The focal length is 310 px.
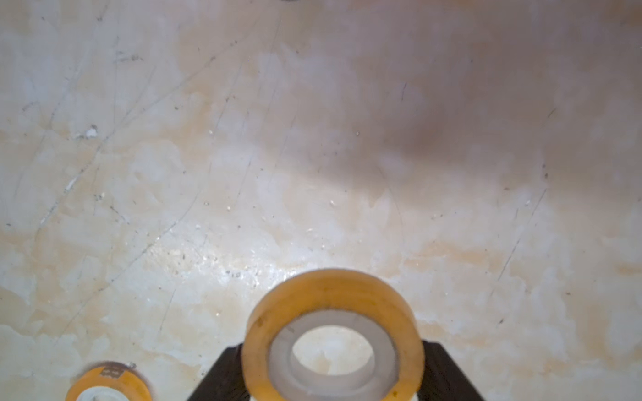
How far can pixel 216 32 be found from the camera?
16.7cm

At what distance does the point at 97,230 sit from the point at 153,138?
0.216 feet

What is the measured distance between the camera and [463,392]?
0.076 meters

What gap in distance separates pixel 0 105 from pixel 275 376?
8.47 inches

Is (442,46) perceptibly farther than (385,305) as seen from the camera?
Yes

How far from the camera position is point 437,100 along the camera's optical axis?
169 mm

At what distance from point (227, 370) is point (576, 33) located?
8.58 inches

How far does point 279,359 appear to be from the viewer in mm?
89

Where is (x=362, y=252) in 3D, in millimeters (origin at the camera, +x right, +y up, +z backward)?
(26, -29, -188)

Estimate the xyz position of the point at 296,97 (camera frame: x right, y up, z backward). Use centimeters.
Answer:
(-1.4, 5.4, -17.2)

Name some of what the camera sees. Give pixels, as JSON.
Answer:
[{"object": "orange tape ring", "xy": [333, 300]}]

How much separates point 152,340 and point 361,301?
0.602 feet

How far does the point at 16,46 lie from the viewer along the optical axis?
17.2 cm

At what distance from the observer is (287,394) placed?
0.092 metres

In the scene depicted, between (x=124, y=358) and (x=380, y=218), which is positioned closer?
(x=380, y=218)

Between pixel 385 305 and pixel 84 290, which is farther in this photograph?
pixel 84 290

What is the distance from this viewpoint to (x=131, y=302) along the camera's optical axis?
20.1cm

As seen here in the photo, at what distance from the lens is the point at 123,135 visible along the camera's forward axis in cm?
18.0
